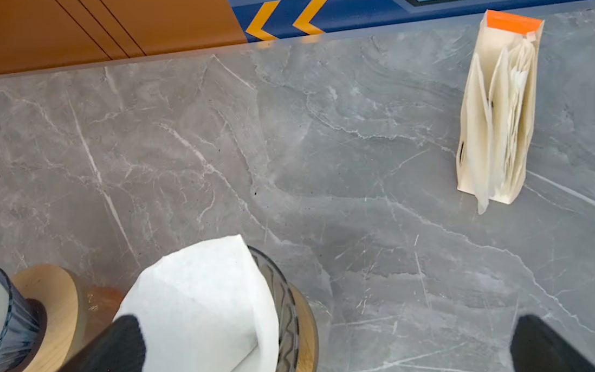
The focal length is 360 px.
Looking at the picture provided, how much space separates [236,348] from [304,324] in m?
0.05

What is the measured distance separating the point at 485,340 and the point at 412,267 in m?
0.09

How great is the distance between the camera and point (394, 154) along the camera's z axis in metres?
0.44

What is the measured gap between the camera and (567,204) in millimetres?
362

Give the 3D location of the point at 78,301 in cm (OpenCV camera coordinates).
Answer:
(-19.3, 9.2, 36.6)

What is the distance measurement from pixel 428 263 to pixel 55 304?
1.155 ft

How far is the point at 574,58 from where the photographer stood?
0.42 meters

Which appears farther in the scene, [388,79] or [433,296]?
[388,79]

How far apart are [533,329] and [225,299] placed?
208 mm

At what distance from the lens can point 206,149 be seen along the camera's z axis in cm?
52.5

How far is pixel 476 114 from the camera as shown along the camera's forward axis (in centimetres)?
32.5

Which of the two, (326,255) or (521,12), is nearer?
(326,255)

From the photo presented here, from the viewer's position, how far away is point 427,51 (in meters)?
0.48

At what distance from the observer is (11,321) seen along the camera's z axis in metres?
0.32

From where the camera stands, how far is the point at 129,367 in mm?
99

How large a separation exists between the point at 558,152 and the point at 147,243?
500mm

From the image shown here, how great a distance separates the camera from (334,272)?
0.41 metres

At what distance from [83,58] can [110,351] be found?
0.76 metres

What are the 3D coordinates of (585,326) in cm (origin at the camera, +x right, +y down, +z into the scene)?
(25.9, 11.6, 32.4)

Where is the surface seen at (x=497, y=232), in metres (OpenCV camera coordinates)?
(0.210, 0.044, 0.373)

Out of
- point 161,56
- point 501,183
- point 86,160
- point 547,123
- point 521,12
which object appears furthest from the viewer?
point 161,56

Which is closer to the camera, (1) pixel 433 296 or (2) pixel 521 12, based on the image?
(1) pixel 433 296

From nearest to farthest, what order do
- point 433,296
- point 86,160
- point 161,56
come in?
point 433,296 < point 86,160 < point 161,56
